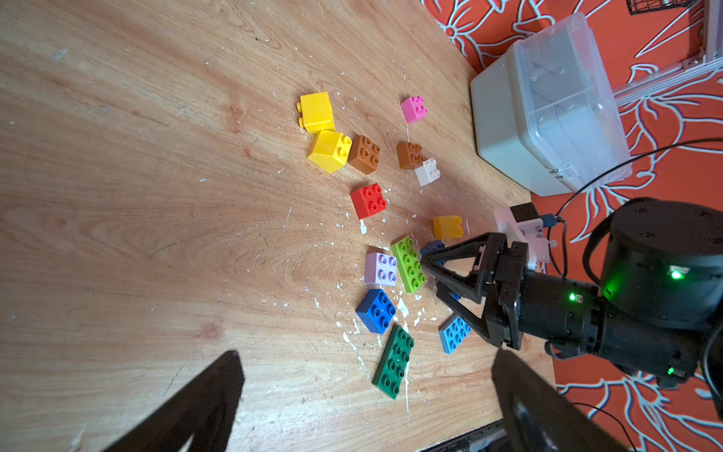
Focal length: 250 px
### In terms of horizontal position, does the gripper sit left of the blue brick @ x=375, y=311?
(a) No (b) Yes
(b) Yes

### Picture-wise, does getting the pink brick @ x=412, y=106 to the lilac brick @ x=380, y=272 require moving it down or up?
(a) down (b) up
(a) down

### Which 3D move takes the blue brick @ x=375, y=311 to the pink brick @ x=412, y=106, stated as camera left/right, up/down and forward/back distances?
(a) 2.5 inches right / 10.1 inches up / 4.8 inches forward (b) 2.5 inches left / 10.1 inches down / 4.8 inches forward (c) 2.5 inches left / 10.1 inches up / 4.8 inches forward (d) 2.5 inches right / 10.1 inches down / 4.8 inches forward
(a) 2.5 inches right / 10.1 inches up / 4.8 inches forward

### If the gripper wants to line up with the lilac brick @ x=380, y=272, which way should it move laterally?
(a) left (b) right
(b) right

